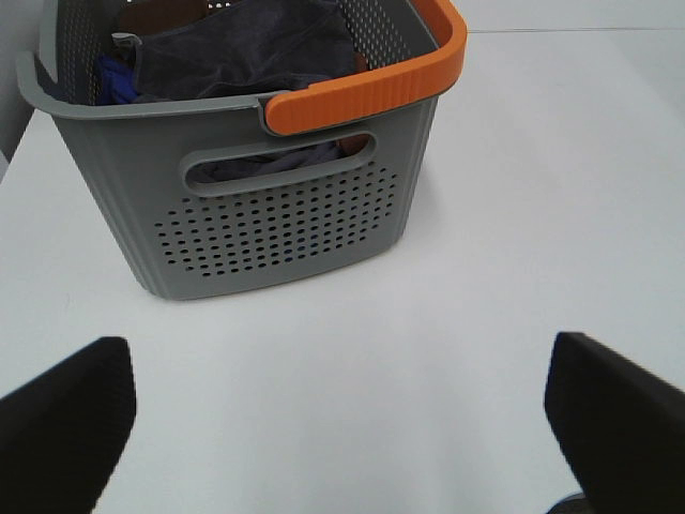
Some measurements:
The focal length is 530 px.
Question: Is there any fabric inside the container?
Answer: Yes, there is fabric inside it.

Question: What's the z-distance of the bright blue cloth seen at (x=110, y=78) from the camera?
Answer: 49.1 centimeters.

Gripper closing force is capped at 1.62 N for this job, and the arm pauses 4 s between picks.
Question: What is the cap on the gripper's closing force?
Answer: 1.62 N

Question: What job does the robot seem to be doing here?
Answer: Handling laundry, perhaps unloading or loading cloths

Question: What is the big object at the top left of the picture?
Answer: A grey plastic laundry basket

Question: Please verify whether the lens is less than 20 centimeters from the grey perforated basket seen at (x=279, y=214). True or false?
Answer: False.

